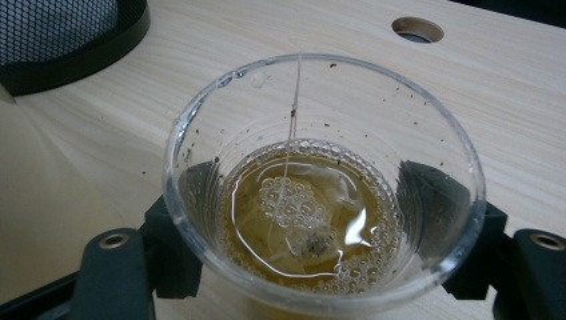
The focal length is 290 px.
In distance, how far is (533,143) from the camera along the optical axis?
7.69 inches

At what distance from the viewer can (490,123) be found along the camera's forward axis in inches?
8.11

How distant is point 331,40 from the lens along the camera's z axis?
0.265 meters

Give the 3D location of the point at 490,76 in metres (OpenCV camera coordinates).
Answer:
(0.174, -0.070, 0.240)

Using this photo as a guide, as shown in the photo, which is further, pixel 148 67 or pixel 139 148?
pixel 148 67

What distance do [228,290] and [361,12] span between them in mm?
289

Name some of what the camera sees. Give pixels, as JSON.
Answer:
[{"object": "clear cup", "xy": [323, 194]}, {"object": "tea bag", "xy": [314, 231]}]

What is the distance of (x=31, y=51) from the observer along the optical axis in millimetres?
207

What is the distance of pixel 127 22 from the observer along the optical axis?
24.5cm

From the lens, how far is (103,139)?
18.8 cm

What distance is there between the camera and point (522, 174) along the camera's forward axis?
0.179 m

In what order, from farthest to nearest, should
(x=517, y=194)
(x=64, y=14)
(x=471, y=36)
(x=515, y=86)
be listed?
1. (x=471, y=36)
2. (x=515, y=86)
3. (x=64, y=14)
4. (x=517, y=194)

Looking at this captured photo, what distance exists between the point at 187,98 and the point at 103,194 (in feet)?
0.287

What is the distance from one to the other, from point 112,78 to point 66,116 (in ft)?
0.152

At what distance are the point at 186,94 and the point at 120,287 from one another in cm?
18.4

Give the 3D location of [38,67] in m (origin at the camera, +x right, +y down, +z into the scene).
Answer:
(-0.175, -0.067, 0.206)

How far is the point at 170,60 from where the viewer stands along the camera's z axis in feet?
0.787

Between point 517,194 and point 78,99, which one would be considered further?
point 78,99
